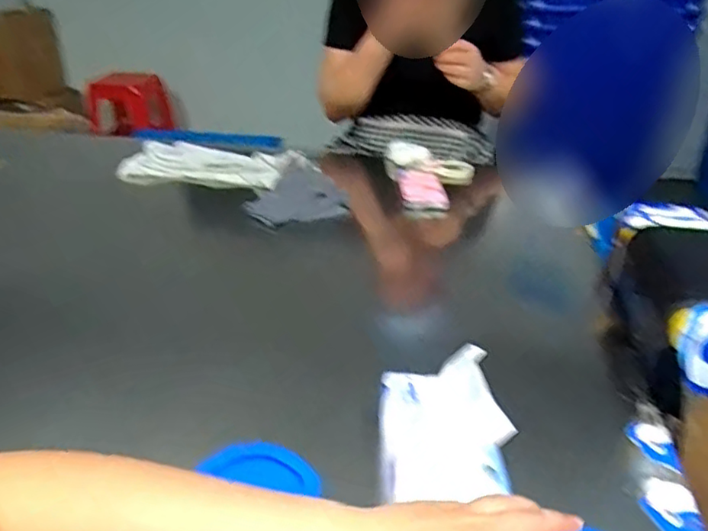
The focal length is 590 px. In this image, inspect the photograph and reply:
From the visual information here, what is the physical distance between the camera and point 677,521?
1.619 ft

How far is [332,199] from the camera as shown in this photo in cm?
101.6

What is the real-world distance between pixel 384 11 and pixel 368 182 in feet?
1.315

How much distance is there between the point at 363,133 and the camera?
133.6 cm

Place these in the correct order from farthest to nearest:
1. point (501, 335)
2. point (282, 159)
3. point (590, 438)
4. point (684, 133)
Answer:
point (501, 335)
point (684, 133)
point (282, 159)
point (590, 438)

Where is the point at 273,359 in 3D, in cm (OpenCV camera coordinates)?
(-22.2, 26.0, 162.8)

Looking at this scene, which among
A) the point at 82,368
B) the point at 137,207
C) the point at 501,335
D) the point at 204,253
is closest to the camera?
the point at 137,207

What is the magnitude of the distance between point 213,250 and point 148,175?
0.263 metres

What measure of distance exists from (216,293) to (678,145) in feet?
7.067

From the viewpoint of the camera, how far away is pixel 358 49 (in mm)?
1182

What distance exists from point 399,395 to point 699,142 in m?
2.543

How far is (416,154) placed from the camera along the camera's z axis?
1155 mm

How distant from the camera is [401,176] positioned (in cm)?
110.7

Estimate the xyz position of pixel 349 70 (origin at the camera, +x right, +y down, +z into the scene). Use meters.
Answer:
(-0.009, -0.408, 1.234)

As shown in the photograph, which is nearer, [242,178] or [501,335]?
[242,178]

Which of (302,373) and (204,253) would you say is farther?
(302,373)

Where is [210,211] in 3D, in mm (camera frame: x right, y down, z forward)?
(-307, -115, 1257)

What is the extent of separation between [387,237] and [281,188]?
455 millimetres

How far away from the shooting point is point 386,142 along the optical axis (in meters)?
1.337

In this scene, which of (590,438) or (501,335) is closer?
(590,438)

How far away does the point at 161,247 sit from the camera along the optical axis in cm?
132.5

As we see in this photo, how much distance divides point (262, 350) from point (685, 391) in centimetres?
117.6

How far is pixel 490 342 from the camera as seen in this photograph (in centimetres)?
282.7
